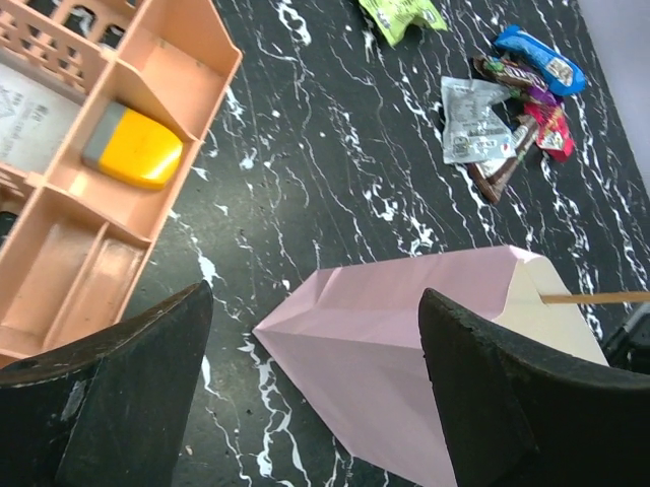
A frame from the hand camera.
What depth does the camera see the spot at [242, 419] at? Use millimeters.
316 mm
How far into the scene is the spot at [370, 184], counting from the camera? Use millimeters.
400 mm
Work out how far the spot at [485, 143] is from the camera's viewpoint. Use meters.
0.450 m
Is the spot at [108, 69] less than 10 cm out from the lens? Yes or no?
no
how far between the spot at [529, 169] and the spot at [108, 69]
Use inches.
19.8 in
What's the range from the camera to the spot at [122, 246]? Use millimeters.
277 mm
